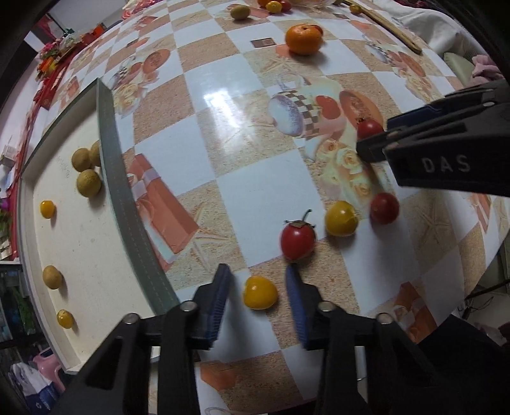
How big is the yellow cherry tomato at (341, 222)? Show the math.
Physical size ≈ 2.2 cm
Endpoints: (341, 200), (341, 236)
Apparent size = 236 - 200 = 36 px
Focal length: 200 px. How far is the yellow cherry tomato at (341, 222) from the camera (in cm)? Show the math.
Distance = focal length × physical size / apparent size = 200 × 2.2 / 36 = 12.2 cm
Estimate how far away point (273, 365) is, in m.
0.117
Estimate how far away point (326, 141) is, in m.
0.136
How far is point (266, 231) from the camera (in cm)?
13.1
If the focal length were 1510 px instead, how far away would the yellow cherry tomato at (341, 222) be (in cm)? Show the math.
Distance = focal length × physical size / apparent size = 1510 × 2.2 / 36 = 92.3 cm
